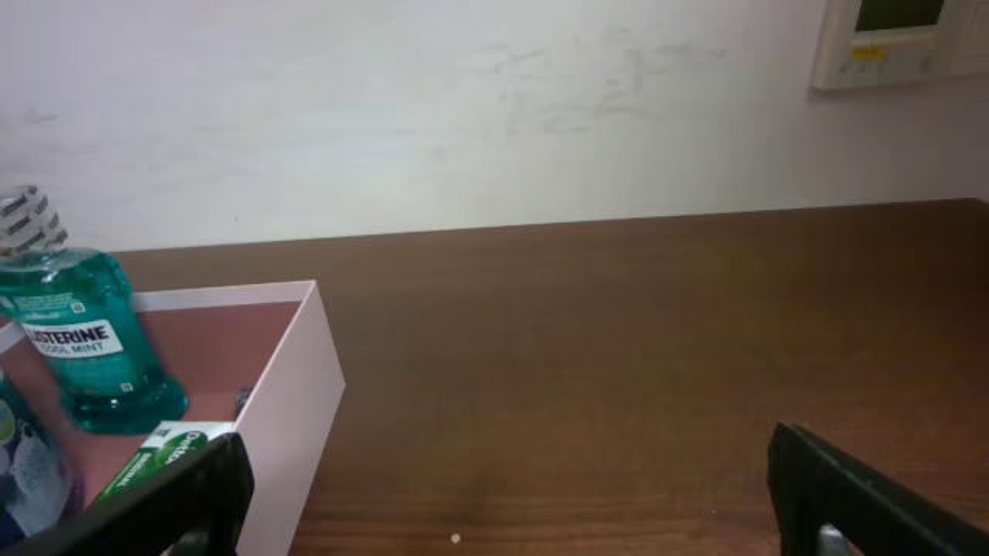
The lateral move that lines the hand up with the toothpaste tube is 19 centimeters to the left.
Only counting the approach direction, the teal bottle is forward of the fingertip plane by 19 centimeters.
The gripper's remaining advance to be level with the toothpaste tube is 16 centimeters.
Relative to the gripper, the teal bottle is on the left.
